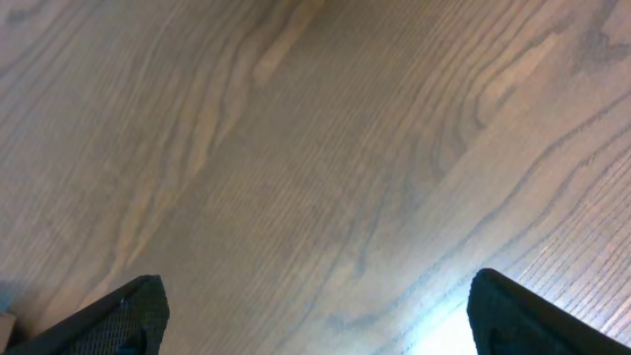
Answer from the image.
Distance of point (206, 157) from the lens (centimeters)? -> 35.5
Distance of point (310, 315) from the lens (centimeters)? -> 33.8
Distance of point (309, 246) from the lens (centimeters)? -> 33.7
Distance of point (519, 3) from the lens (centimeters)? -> 29.9
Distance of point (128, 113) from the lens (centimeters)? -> 37.1
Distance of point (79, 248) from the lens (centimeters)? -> 38.4
